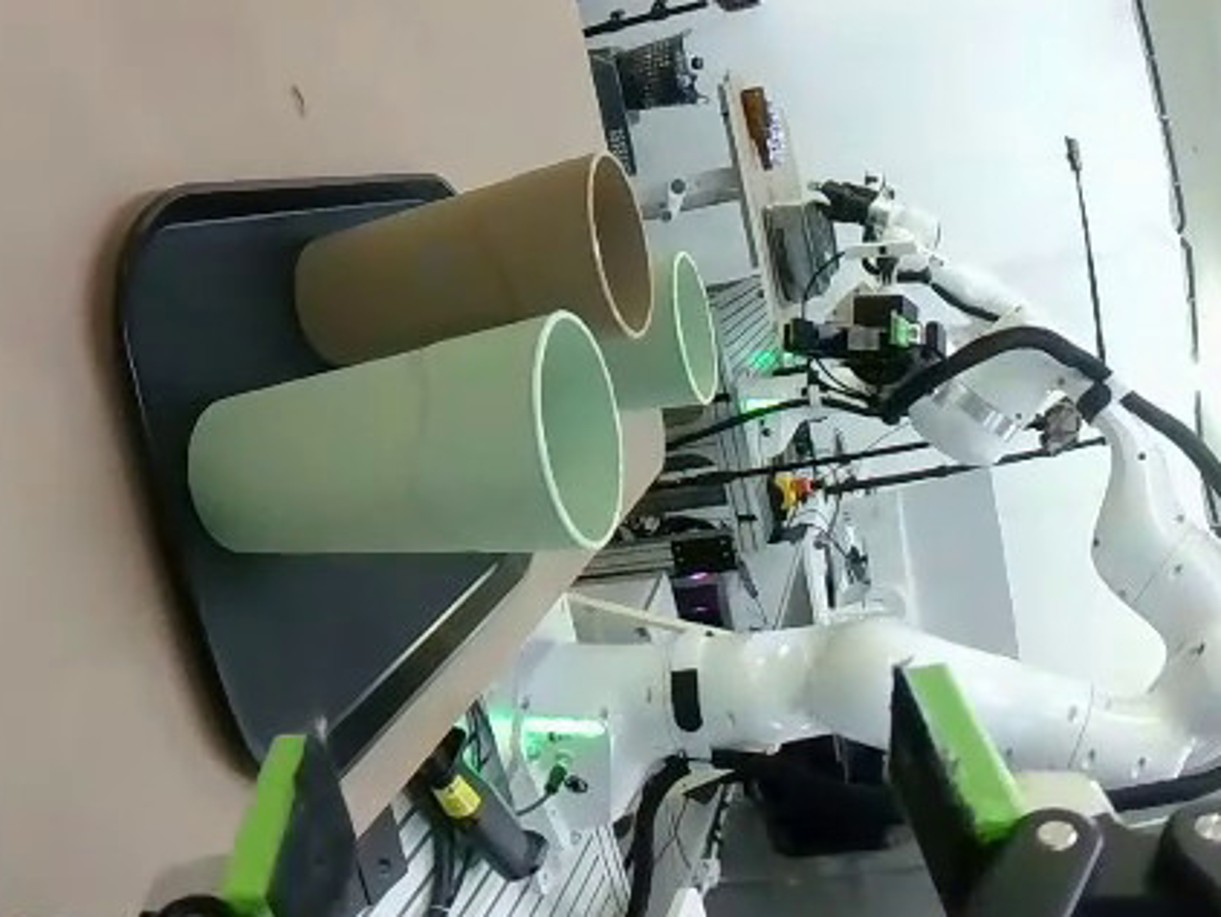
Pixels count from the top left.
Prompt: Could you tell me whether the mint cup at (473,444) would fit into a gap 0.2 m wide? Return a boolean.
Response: true

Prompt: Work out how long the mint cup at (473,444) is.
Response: 0.171 m

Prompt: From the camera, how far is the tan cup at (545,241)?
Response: 0.432 m

